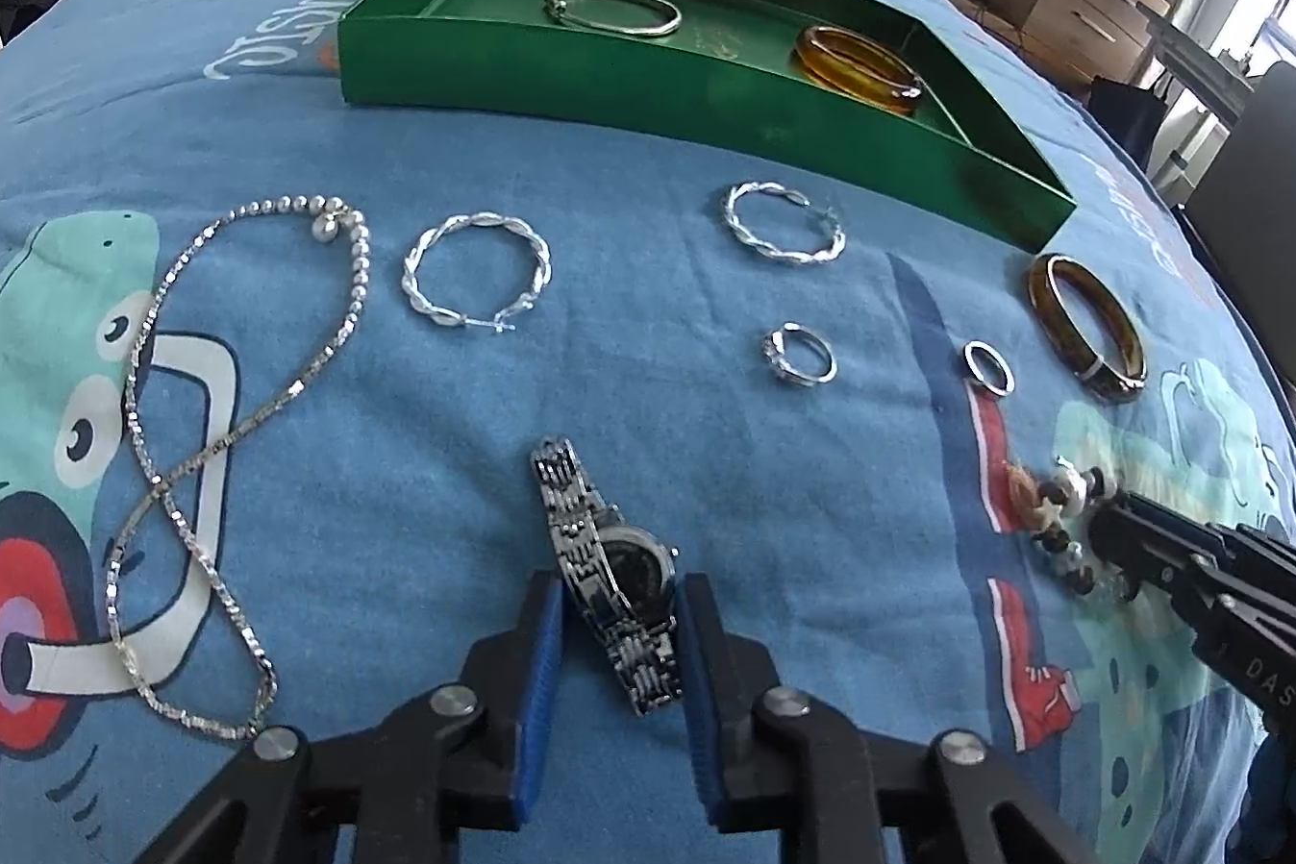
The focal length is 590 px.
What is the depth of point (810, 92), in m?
0.17
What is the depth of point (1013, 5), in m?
1.07
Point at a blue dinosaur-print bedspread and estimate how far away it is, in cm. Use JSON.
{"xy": [376, 530], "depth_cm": 11.6}
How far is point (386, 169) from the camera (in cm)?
16.0
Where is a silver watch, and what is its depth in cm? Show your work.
Position in the image: (616, 569)
Edge pixels: (568, 588), (664, 545)
Span in pixels = √((664 - 568)² + (588 - 545)²) = 105 px
True span ≈ 2.1 cm
Distance from the camera = focal length × true span / span in pixels = 590 × 2.1 / 105 = 11.8 cm
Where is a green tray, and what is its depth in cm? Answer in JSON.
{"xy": [456, 27], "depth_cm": 15.0}
